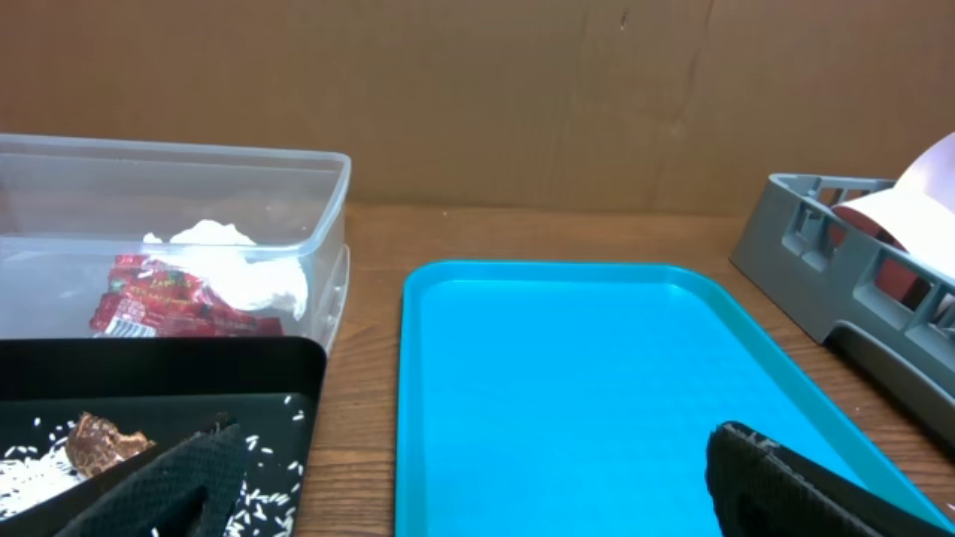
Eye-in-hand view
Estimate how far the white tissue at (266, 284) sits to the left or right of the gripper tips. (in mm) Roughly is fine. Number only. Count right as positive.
-128

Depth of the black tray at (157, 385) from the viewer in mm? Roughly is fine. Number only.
302

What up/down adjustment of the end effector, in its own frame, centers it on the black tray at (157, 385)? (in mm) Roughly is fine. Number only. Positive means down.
126

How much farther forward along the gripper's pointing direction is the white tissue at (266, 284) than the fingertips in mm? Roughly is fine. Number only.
187

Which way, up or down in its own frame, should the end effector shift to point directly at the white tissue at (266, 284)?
down

